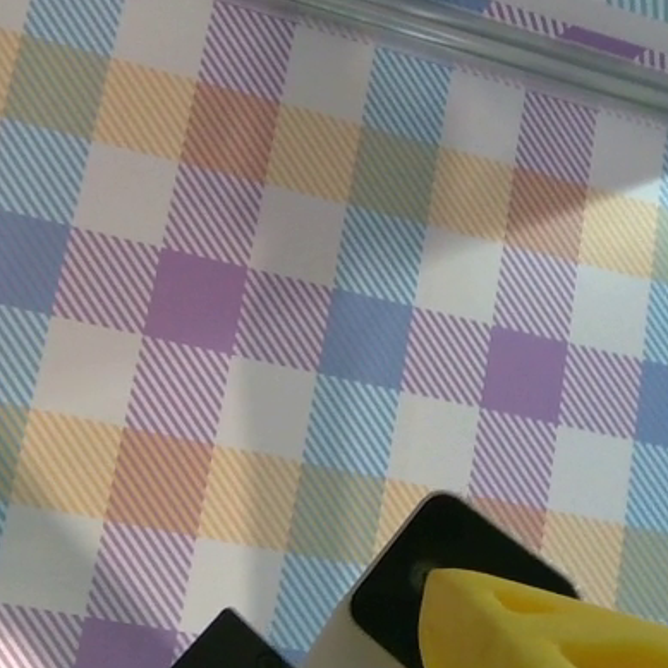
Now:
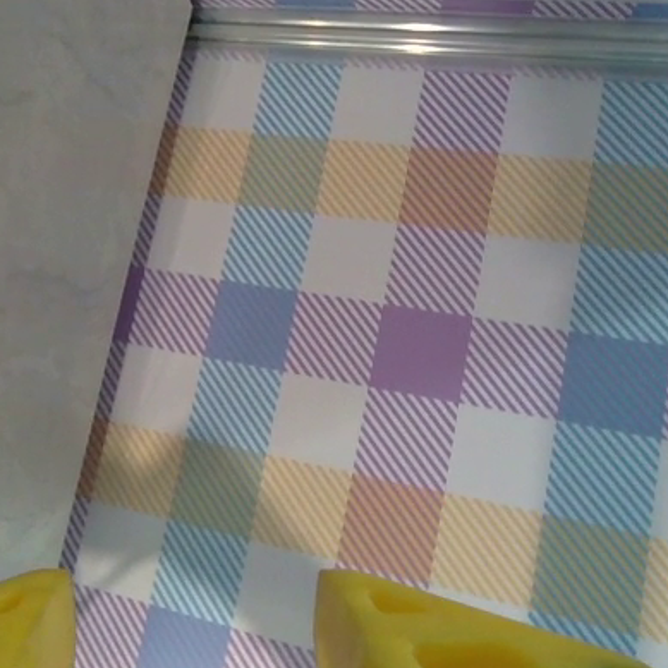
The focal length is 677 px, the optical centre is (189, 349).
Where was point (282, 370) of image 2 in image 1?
[50, 313]
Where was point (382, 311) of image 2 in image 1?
[159, 255]
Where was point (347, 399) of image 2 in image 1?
[120, 348]
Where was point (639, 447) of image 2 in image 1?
[383, 398]
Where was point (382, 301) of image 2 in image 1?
[160, 244]
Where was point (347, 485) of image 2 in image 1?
[118, 439]
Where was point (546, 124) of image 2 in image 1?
[324, 80]
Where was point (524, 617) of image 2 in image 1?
[281, 560]
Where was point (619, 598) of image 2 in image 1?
[359, 535]
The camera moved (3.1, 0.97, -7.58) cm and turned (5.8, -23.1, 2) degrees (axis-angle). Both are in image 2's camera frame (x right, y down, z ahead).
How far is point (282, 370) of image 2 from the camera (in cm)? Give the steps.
Same point in image 1: (50, 313)
Lens distortion: small
With the camera's turn undone = (50, 313) rotated by (-5.8, 23.1, -2) degrees = (327, 383)
Parallax in x = 327 - 282 = 45 px
Pixels from centre = 327 - 189 = 138 px
Depth = (focal length * move right - pixels from centre * move ahead) / parallax = (677 * 3.1 - 138 * (-7.58)) / 45 = (2098.7 - (-1046.04)) / 45 = 3144.74 / 45 = 69.9 cm
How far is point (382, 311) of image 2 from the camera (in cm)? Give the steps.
Same point in image 1: (159, 255)
Lens distortion: small
With the camera's turn undone = (159, 255) rotated by (-5.8, 23.1, -2) degrees = (440, 317)
Parallax in x = 440 - 382 = 58 px
Pixels from centre = 440 - 189 = 251 px
Depth = (focal length * move right - pixels from centre * move ahead) / parallax = (677 * 3.1 - 251 * (-7.58)) / 58 = (2098.7 - (-1902.58)) / 58 = 4001.28 / 58 = 69.0 cm
